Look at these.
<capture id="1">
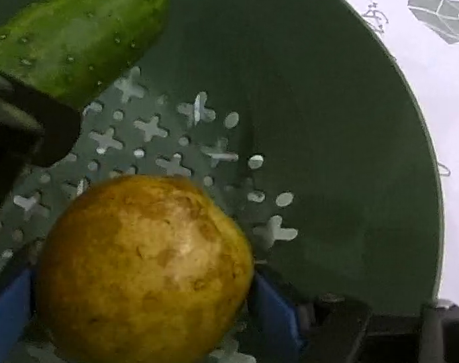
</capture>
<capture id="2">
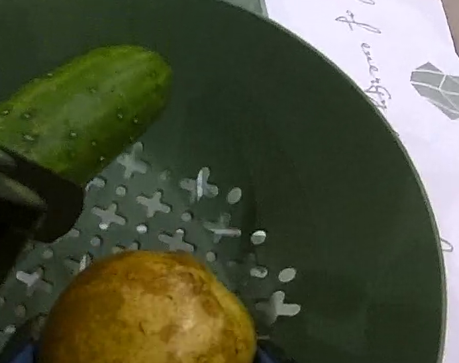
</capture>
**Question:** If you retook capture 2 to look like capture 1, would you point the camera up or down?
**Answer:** down

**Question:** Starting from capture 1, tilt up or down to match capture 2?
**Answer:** up

